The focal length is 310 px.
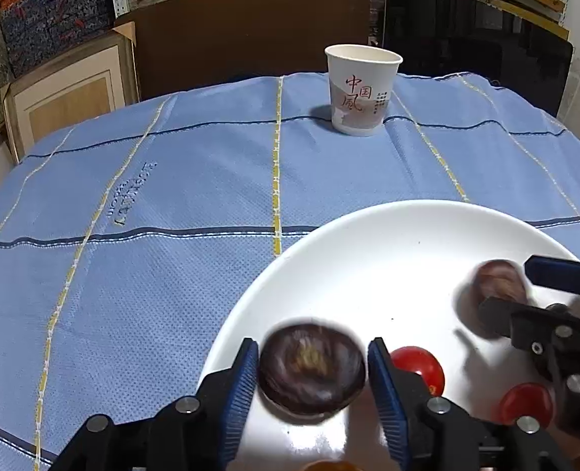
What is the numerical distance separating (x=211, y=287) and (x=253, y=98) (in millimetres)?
269

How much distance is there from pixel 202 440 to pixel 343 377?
0.173 ft

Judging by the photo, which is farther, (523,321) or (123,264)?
(123,264)

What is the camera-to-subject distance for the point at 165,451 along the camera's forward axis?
0.054 m

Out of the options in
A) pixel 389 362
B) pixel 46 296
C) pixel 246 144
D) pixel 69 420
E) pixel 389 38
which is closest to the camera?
pixel 389 362

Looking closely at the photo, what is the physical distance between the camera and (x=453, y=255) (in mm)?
163

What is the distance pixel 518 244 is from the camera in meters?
0.155

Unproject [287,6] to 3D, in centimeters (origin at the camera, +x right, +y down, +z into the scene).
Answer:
(-2.5, -79.2, 84.8)

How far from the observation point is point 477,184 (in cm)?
24.3

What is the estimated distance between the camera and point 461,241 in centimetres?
16.3

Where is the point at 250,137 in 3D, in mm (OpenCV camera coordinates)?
(-40, -97, 294)

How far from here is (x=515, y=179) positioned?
9.77 inches

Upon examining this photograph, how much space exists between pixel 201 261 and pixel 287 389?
11.6 cm

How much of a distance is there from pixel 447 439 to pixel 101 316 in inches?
7.52

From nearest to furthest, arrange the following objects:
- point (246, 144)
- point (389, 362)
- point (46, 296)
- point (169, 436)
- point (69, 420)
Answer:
point (169, 436)
point (389, 362)
point (69, 420)
point (46, 296)
point (246, 144)

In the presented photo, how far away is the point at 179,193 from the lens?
239mm

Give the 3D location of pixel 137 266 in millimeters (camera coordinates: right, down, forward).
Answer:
(-103, 18, 189)

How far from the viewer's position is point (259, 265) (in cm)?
18.7

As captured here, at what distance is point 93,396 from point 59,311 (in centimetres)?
7.2

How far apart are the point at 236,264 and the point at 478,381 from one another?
154 mm

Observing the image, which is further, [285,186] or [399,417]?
[285,186]

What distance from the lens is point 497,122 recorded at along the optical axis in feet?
1.064

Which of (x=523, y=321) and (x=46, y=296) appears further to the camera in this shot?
(x=46, y=296)
